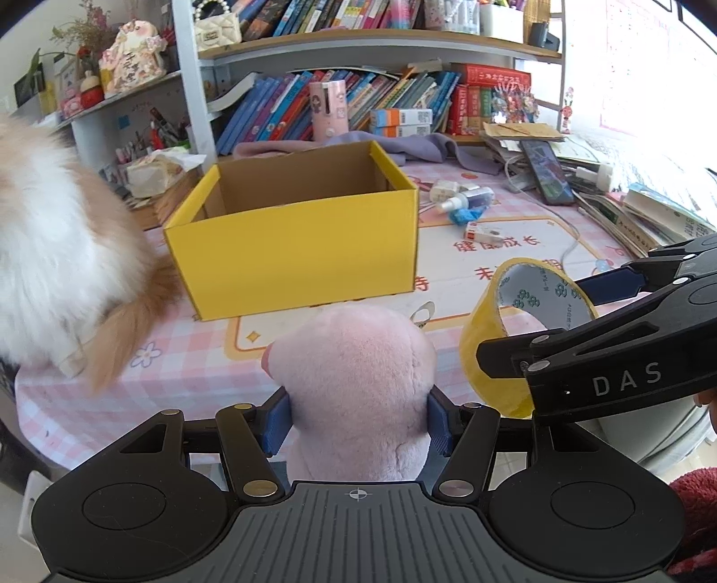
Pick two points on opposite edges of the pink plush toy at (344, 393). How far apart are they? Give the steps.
Real span ~ 5.5 cm
Endpoints: (288, 393), (428, 393)
Span in pixels = 428 - 288 = 140 px
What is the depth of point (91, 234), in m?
0.251
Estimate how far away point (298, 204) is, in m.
0.272
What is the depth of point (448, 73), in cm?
69.6
